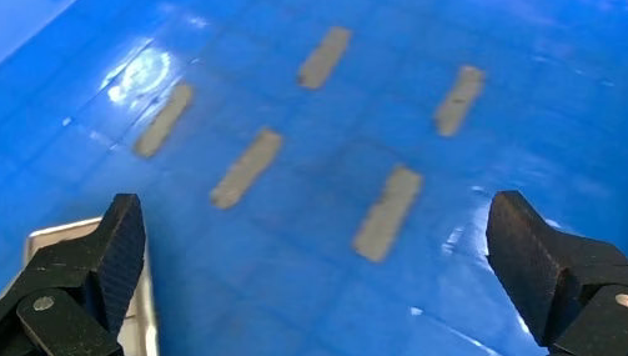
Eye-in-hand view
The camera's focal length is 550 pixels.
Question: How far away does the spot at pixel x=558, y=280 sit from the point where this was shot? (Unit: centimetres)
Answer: Close to 11.9 cm.

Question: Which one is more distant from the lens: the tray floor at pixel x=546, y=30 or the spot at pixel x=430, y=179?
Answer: The tray floor at pixel x=546, y=30 lies farther out.

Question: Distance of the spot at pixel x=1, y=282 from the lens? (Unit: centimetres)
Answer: Approximately 22.0 cm.

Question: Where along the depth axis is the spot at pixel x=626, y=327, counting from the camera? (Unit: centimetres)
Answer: It's roughly 9.7 cm from the lens.

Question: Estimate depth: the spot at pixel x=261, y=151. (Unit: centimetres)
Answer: 26.1 cm, roughly.

